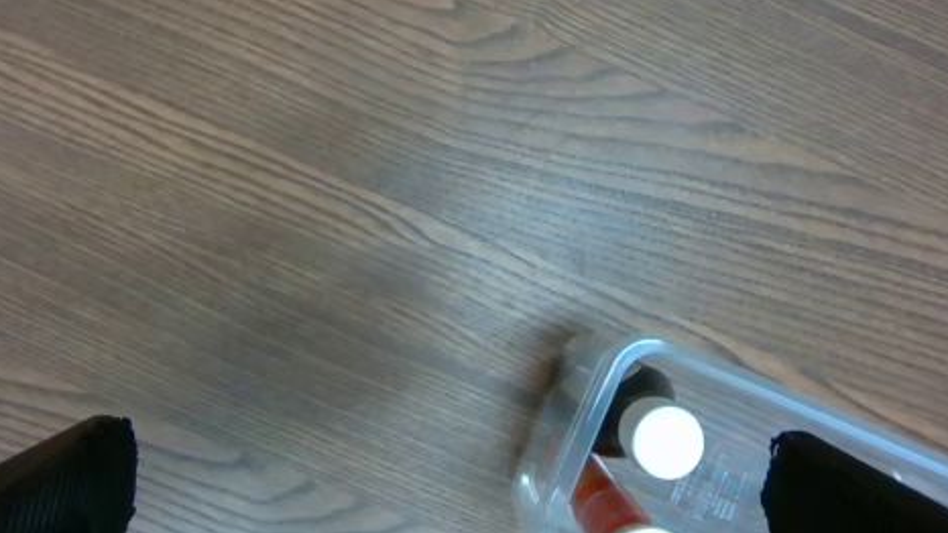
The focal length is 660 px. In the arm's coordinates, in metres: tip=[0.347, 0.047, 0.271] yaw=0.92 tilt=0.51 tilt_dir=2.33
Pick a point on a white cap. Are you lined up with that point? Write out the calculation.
White cap: at (660, 430)
Going straight down, the gripper lands at: (400, 302)
Offset right in the picture ≈ 0.102 m
Offset up in the picture ≈ -0.042 m
Picture right, in the arm's axes = (cos(yaw), sin(yaw)) = (cos(0.92), sin(0.92)) = (0.606, 0.796)
Picture up, in the arm's axes = (-sin(yaw), cos(yaw)) = (-0.796, 0.606)
Move = offset right × picture right + offset up × picture up = 0.102 × (0.606, 0.796) + (-0.042) × (-0.796, 0.606) = (0.095, 0.056) m
Goal = tip + move = (0.347, 0.047) + (0.095, 0.056) = (0.442, 0.103) m
Length of the move = √(0.095² + 0.056²) = 0.110 m
Lined up (within 0.02 m)? 0.110 ≥ 0.02, so no
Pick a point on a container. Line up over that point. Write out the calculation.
Container: at (704, 505)
Going straight down, the gripper lands at: (400, 302)
Offset right in the picture ≈ 0.178 m
Offset up in the picture ≈ -0.117 m
Picture right, in the arm's axes = (cos(yaw), sin(yaw)) = (cos(0.92), sin(0.92)) = (0.606, 0.796)
Picture up, in the arm's axes = (-sin(yaw), cos(yaw)) = (-0.796, 0.606)
Move = offset right × picture right + offset up × picture up = 0.178 × (0.606, 0.796) + (-0.117) × (-0.796, 0.606) = (0.201, 0.071) m
Goal = tip + move = (0.347, 0.047) + (0.201, 0.071) = (0.548, 0.118) m
Length of the move = √(0.201² + 0.071²) = 0.213 m
Lined up before moving (within 0.02 m)? 0.213 ≥ 0.02, so no
